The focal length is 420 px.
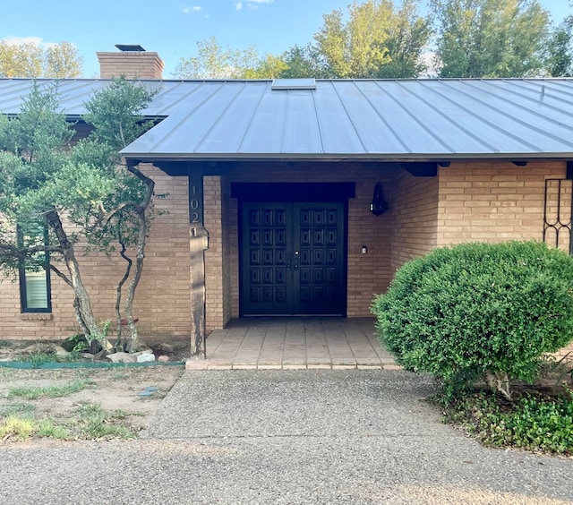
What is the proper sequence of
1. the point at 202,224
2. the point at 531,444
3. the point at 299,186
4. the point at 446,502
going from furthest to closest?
the point at 299,186
the point at 202,224
the point at 531,444
the point at 446,502

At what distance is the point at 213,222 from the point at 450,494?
529cm

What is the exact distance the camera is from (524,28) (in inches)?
954

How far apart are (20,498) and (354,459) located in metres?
2.38

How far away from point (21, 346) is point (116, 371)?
2439 mm

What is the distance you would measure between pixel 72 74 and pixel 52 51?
85.8 inches

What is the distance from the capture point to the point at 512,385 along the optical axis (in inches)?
181

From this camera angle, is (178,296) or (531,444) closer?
(531,444)

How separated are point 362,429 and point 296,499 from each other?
1.15 meters

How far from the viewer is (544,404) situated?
3.83 meters

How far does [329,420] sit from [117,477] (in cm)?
187

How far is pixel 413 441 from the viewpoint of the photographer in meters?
3.54

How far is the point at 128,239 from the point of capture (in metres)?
6.32

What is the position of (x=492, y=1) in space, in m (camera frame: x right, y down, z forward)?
(12.76, -15.53, 25.81)

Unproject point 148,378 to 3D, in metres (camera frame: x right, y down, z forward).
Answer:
(-1.73, 1.57, 5.22)

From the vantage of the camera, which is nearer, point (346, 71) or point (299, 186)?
point (299, 186)

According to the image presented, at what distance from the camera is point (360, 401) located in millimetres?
4359

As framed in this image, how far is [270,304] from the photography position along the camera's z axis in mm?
8391

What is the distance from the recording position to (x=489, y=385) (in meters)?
4.30

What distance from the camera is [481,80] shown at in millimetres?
9164

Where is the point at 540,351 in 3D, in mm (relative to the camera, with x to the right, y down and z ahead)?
(2251, 877, 3701)

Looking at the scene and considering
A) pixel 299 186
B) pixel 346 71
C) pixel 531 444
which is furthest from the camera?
pixel 346 71
